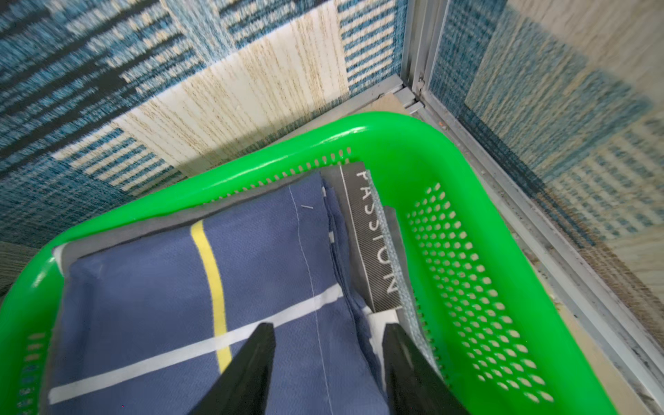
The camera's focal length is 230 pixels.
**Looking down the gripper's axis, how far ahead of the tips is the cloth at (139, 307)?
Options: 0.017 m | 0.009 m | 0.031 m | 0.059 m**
0.059 m

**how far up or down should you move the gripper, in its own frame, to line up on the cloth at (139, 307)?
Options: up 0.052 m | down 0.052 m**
down 0.052 m

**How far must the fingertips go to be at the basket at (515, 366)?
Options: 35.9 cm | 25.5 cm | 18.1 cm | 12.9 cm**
12.9 cm

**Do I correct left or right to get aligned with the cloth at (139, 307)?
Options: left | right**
left

